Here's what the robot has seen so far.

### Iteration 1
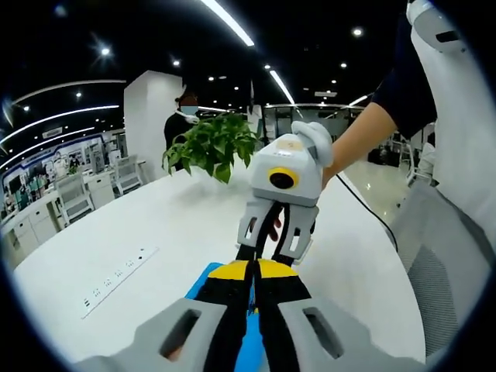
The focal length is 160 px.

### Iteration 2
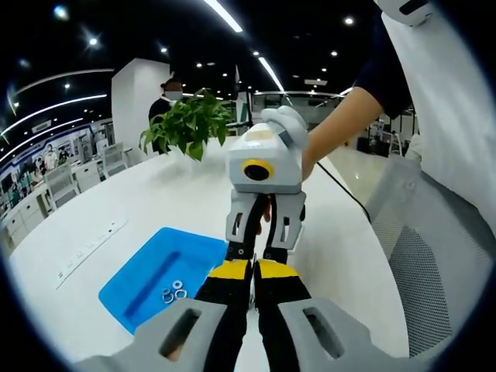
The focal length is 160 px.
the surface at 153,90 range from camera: 248.6 cm.
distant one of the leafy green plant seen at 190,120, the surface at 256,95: The surface at 256,95.
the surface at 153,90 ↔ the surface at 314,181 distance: 355.6 cm.
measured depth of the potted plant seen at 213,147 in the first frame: 54.2 cm.
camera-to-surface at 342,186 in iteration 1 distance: 65.6 cm.
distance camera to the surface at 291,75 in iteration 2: 440.4 cm.
